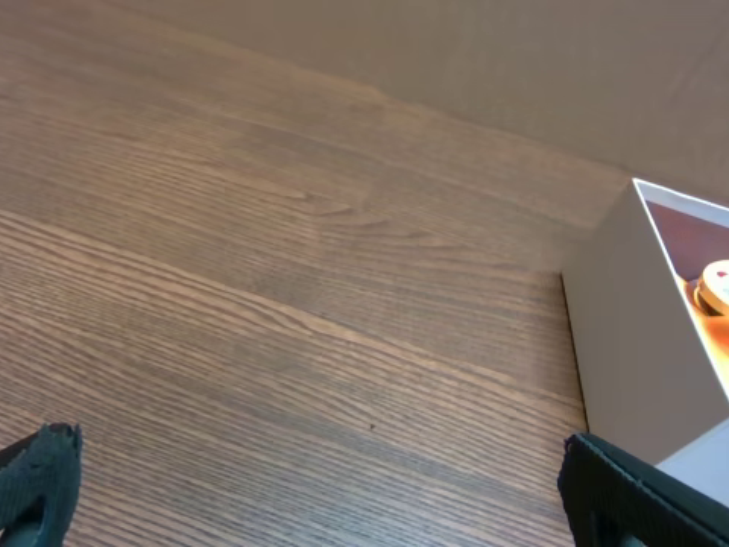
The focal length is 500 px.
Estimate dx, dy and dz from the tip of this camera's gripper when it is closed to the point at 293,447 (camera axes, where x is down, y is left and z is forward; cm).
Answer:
(5.2, 2.6, 14.6)

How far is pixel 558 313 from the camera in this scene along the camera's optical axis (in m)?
0.371

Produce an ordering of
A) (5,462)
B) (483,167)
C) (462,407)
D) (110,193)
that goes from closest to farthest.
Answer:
(5,462) → (462,407) → (110,193) → (483,167)

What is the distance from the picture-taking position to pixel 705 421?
221 millimetres

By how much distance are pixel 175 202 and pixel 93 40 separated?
0.282 meters

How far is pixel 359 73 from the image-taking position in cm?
57.1

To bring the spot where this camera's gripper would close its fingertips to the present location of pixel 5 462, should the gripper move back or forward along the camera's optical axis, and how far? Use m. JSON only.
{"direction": "back", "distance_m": 0.024}

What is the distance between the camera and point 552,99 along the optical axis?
0.557 metres

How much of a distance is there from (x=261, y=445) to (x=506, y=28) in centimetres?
48.0

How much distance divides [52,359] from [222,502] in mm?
113

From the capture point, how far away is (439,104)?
22.78 inches

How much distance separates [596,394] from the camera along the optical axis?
0.305 meters

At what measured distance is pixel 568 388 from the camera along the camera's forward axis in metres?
0.321

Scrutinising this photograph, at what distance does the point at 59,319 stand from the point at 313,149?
26.6 centimetres

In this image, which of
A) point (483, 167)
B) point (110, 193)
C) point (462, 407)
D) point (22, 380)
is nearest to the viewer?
point (22, 380)

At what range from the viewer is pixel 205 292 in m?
0.294

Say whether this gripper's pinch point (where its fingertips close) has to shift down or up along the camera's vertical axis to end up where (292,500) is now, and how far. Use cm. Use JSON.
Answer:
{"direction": "down", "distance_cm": 7.0}

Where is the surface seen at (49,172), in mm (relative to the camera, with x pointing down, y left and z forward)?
(-72, 223, 331)

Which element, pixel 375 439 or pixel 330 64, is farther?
pixel 330 64

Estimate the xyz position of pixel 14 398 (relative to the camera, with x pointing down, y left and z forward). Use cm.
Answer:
(5.9, 16.4, 21.6)

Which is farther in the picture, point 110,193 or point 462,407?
point 110,193

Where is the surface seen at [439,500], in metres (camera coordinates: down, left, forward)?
(0.111, -0.036, 0.243)

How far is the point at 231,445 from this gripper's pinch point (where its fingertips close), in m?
0.155

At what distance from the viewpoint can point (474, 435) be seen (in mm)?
276

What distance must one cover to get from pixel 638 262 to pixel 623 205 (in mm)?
56

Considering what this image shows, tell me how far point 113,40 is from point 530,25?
43.5 centimetres

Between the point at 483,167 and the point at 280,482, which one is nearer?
the point at 280,482
